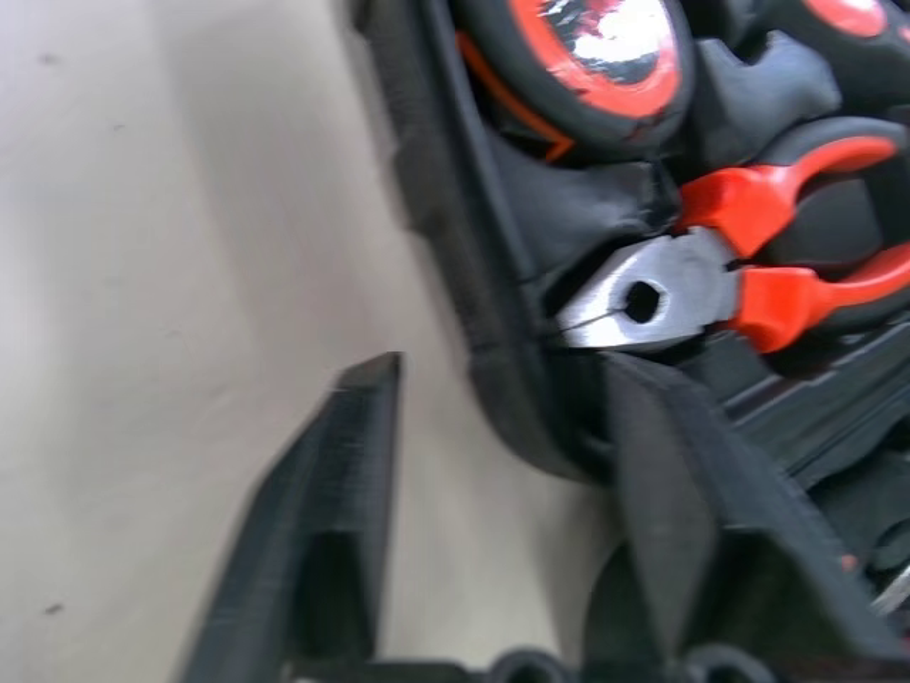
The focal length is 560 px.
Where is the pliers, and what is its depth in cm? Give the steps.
Location: (711, 293)
Opposite edges: (716, 171), (763, 351)
Apparent size = sqrt((763 - 716)**2 + (351 - 171)**2) = 186 px
True size ~ 4.1 cm
Distance from the camera = focal length * true size / apparent size = 560 * 4.1 / 186 = 12.3 cm
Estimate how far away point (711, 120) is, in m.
0.125
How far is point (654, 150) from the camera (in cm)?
11.8
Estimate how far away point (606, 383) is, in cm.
10.1
